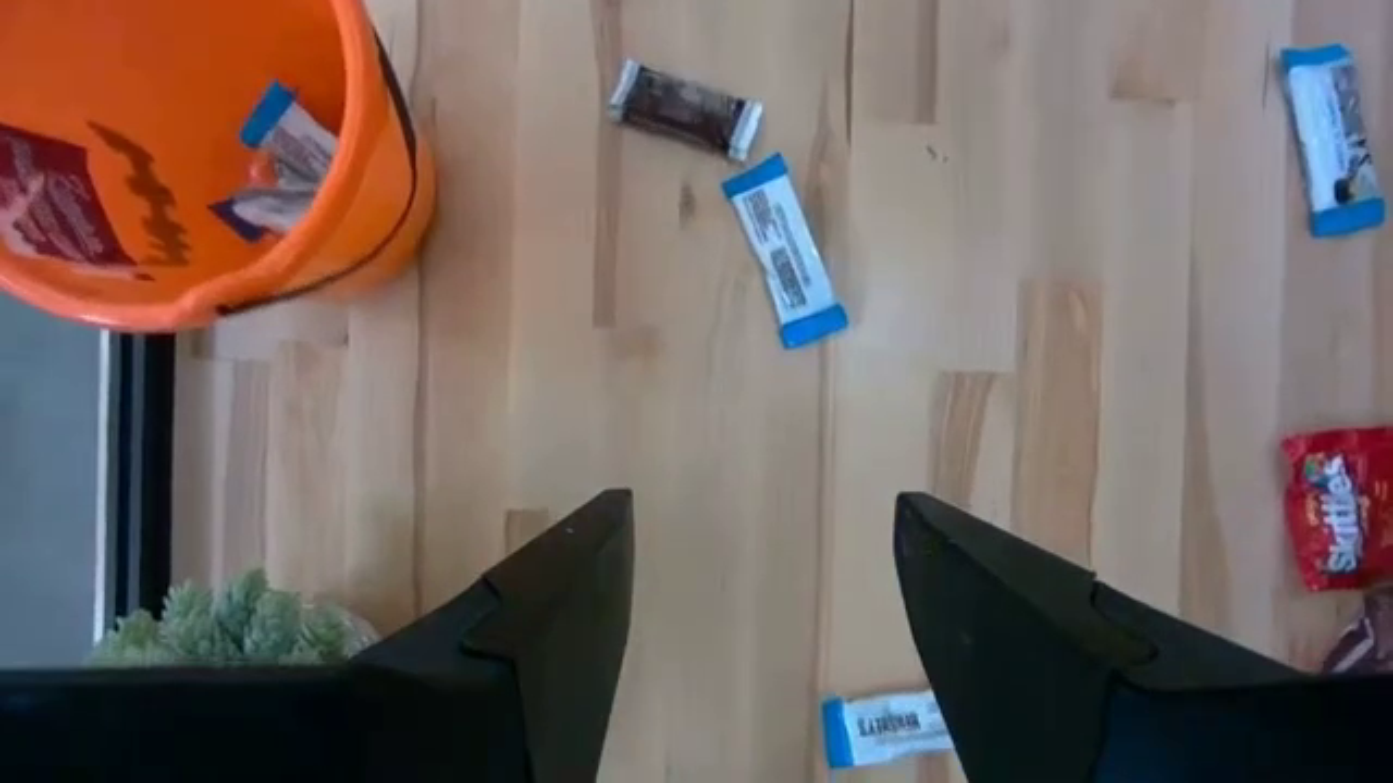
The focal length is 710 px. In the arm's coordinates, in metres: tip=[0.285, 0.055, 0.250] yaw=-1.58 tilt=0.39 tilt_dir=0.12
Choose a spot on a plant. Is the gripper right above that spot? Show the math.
Plant: at (249, 627)
Where the gripper would land: (753, 456)
Gap right in the image ≈ -0.212 m
Gap up in the image ≈ -0.067 m
Image right, in the arm's axes = (cos(yaw), sin(yaw)) = (cos(-1.58), sin(-1.58)) = (-0.009, -1.000)
Image up, in the arm's axes = (-sin(yaw), cos(yaw)) = (1.000, -0.009)
Move = gap right × image right + gap up × image up = -0.212 × (-0.009, -1.000) + (-0.067) × (1.000, -0.009) = (-0.065, 0.213) m
Goal = tip + move = (0.285, 0.055) + (-0.065, 0.213) = (0.220, 0.268) m
Length of the move = √((-0.065)² + 0.213²) = 0.223 m
Lined up (within 0.02 m)? 0.223 ≥ 0.02, so no
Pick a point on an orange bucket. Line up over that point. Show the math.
Orange bucket: at (138, 79)
Where the gripper would land: (753, 456)
Gap right in the image ≈ -0.272 m
Gap up in the image ≈ 0.173 m
Image right, in the arm's axes = (cos(yaw), sin(yaw)) = (cos(-1.58), sin(-1.58)) = (-0.009, -1.000)
Image up, in the arm's axes = (-sin(yaw), cos(yaw)) = (1.000, -0.009)
Move = gap right × image right + gap up × image up = -0.272 × (-0.009, -1.000) + 0.173 × (1.000, -0.009) = (0.175, 0.270) m
Goal = tip + move = (0.285, 0.055) + (0.175, 0.270) = (0.460, 0.325) m
Length of the move = √(0.175² + 0.270²) = 0.322 m
Already lined up (within 0.02 m)? 0.322 ≥ 0.02, so no
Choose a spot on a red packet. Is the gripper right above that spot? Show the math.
Red packet: at (1337, 457)
Where the gripper would land: (753, 456)
Gap right in the image ≈ 0.292 m
Gap up in the image ≈ -0.002 m
Image right, in the arm's axes = (cos(yaw), sin(yaw)) = (cos(-1.58), sin(-1.58)) = (-0.009, -1.000)
Image up, in the arm's axes = (-sin(yaw), cos(yaw)) = (1.000, -0.009)
Move = gap right × image right + gap up × image up = 0.292 × (-0.009, -1.000) + (-0.002) × (1.000, -0.009) = (-0.005, -0.292) m
Goal = tip + move = (0.285, 0.055) + (-0.005, -0.292) = (0.280, -0.237) m
Length of the move = √((-0.005)² + (-0.292)²) = 0.292 m
Lined up (within 0.02 m)? 0.292 ≥ 0.02, so no
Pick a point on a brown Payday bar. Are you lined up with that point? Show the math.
Brown Payday bar: at (664, 105)
Where the gripper would land: (753, 456)
Gap right in the image ≈ -0.043 m
Gap up in the image ≈ 0.183 m
Image right, in the arm's axes = (cos(yaw), sin(yaw)) = (cos(-1.58), sin(-1.58)) = (-0.009, -1.000)
Image up, in the arm's axes = (-sin(yaw), cos(yaw)) = (1.000, -0.009)
Move = gap right × image right + gap up × image up = -0.043 × (-0.009, -1.000) + 0.183 × (1.000, -0.009) = (0.183, 0.041) m
Goal = tip + move = (0.285, 0.055) + (0.183, 0.041) = (0.468, 0.096) m
Length of the move = √(0.183² + 0.041²) = 0.188 m
Lined up (within 0.02 m)? 0.188 ≥ 0.02, so no
